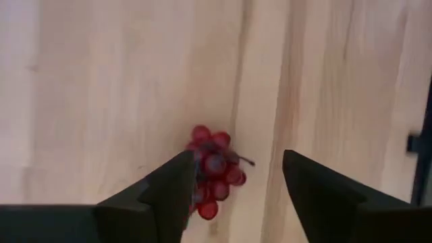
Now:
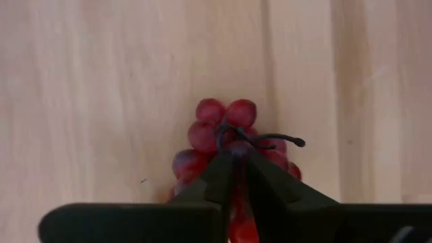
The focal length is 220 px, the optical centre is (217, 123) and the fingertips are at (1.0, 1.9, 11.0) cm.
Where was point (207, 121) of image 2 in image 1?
[199, 140]
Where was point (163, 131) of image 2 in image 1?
[161, 138]
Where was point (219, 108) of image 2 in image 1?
[207, 133]
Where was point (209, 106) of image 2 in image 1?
[201, 131]
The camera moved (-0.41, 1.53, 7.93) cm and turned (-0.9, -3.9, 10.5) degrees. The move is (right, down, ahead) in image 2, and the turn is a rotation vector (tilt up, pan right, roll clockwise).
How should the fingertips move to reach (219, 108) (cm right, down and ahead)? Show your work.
Same point in image 1: (207, 133)
Lens distortion: small
Without the rotation = (207, 133) rotated by (0.9, 3.9, -10.5) degrees = (224, 130)
Shift in y = 130 - 108 = 22 px
Pixels from centre = 130 - 123 = 7 px
Depth = (focal length * move down - pixels from centre * move ahead) / shift = (220 * 1.53 - 7 * 7.93) / 22 = (336.6 - 55.51) / 22 = 281.09 / 22 = 12.8 cm
Right of the camera = (x - centre x) * depth / focal length = (219 - 217) * 12.8 / 220 = 0.1 cm
Down from the camera = (y - centre y) * depth / focal length = (108 - 123) * 12.8 / 220 = -0.9 cm
From the fingertips = (right, down, depth) - fingertips = (0.1, -0.9, 12.8) - (1.0, 1.9, 11.0) = (-0.9, -2.8, 1.8) cm
Between the fingers? no
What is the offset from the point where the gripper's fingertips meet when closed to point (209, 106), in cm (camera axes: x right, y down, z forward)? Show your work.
Same point in image 1: (201, 131)
Lens distortion: small
Without the rotation = (201, 131) rotated by (0.9, 3.9, -10.5) degrees = (217, 129)
Shift in y = 129 - 106 = 23 px
Pixels from centre = 129 - 123 = 6 px
Depth = (focal length * move down - pixels from centre * move ahead) / shift = (220 * 1.53 - 6 * 7.93) / 23 = (336.6 - 47.58) / 23 = 289.02 / 23 = 12.6 cm
Right of the camera = (x - centre x) * depth / focal length = (209 - 217) * 12.6 / 220 = -0.5 cm
Down from the camera = (y - centre y) * depth / focal length = (106 - 123) * 12.6 / 220 = -1.0 cm
From the fingertips = (right, down, depth) - fingertips = (-0.5, -1.0, 12.6) - (1.0, 1.9, 11.0) = (-1.5, -2.9, 1.6) cm
Between the fingers? no
